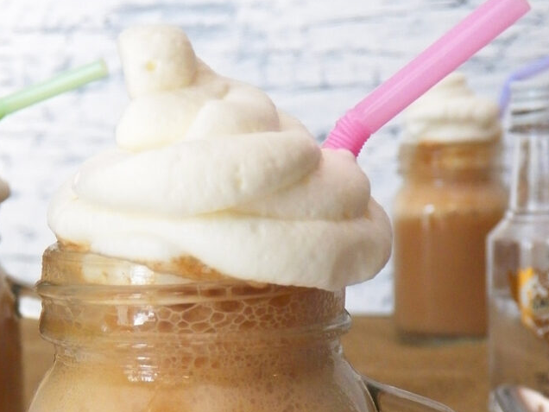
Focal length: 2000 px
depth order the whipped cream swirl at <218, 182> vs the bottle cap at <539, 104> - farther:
The bottle cap.
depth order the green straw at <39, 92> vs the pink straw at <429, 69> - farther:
The green straw.
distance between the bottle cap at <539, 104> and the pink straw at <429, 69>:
258 mm.
